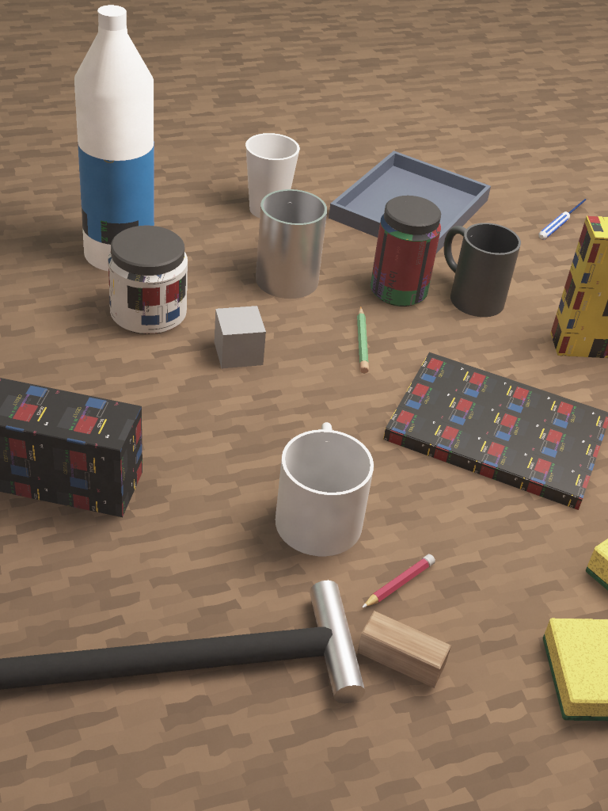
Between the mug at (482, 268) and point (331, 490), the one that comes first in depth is point (331, 490).
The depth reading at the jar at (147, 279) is 1.189 meters.
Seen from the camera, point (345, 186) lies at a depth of 1.535 meters.
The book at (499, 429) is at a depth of 1.151 meters.
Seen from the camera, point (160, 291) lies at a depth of 1.201 meters.
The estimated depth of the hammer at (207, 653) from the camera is 0.899 meters.
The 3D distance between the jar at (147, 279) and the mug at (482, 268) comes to 0.399 meters.
